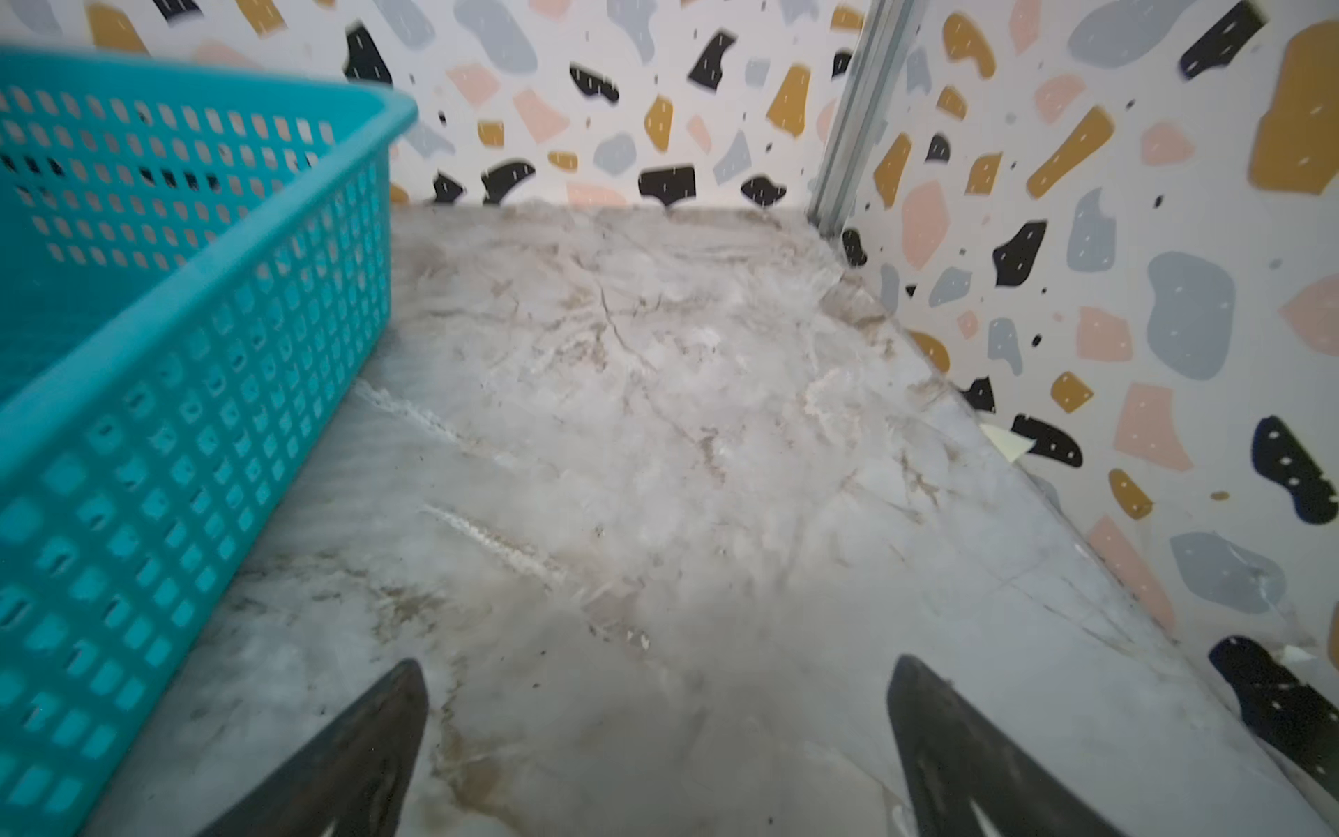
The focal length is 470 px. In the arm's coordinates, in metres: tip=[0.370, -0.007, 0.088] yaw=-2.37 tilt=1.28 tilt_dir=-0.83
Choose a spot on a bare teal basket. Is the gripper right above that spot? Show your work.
Bare teal basket: at (197, 190)
Spot straight below the gripper: (633, 773)
Offset right in the picture ~ -0.244 m
Offset up in the picture ~ 0.229 m
Picture right, in the arm's axes = (cos(yaw), sin(yaw)) = (cos(-2.37), sin(-2.37)) = (-0.717, -0.697)
Picture up, in the arm's axes = (-sin(yaw), cos(yaw)) = (0.697, -0.717)
Move = offset right * picture right + offset up * picture up = -0.244 * (-0.717, -0.697) + 0.229 * (0.697, -0.717) = (0.335, 0.006) m
New position = tip + move = (0.370, -0.007) + (0.335, 0.006) = (0.705, -0.001) m
Length of the move = sqrt(0.335**2 + 0.006**2) = 0.335 m
Lined up (within 0.02 m)? 0.335 >= 0.02, so no
